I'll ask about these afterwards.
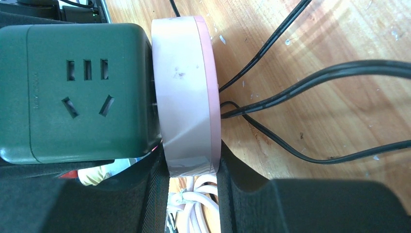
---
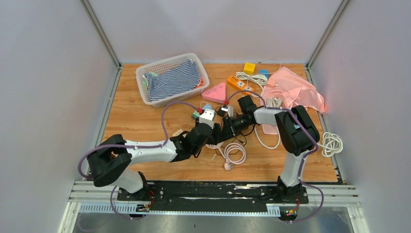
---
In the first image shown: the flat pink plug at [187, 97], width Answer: Roughly 1.1 in
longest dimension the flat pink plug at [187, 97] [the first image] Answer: Roughly 3.2 in
